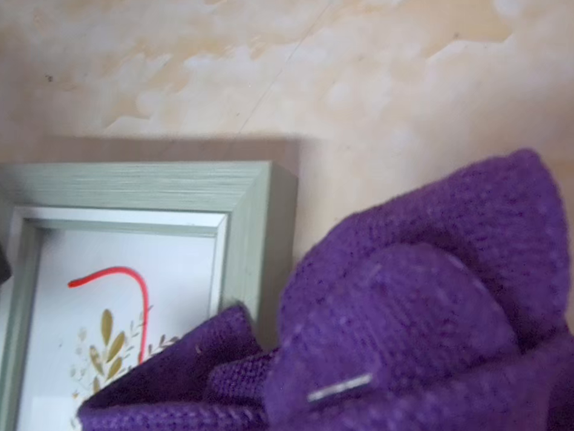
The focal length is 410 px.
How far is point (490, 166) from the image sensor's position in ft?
0.21

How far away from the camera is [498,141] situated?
0.431ft

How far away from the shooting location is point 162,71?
0.20 m

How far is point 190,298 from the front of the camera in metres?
0.15

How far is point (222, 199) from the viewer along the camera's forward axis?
0.488 ft

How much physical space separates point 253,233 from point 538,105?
10.3 cm

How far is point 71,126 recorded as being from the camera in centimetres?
22.3

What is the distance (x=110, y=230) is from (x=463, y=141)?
5.42 inches

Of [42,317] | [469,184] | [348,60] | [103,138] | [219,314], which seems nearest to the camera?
[469,184]

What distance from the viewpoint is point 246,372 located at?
0.11 m

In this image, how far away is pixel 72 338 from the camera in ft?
0.58

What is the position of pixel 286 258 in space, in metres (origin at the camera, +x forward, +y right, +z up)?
(0.150, 0.001, -0.015)

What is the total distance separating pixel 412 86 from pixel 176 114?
0.339ft

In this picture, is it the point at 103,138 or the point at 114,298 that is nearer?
the point at 114,298

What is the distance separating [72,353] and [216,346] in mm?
83

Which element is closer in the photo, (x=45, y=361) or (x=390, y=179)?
(x=390, y=179)

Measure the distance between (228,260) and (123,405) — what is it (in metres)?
0.05

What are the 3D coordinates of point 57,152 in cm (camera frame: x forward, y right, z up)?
(22.3, -10.8, 2.6)

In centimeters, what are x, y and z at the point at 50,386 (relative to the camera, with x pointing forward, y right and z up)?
(17.7, -9.5, -6.6)

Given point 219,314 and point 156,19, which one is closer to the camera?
point 219,314

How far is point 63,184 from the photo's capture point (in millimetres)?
179

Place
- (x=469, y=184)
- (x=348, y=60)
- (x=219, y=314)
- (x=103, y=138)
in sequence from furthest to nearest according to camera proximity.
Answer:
1. (x=103, y=138)
2. (x=348, y=60)
3. (x=219, y=314)
4. (x=469, y=184)

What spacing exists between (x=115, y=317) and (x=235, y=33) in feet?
0.40
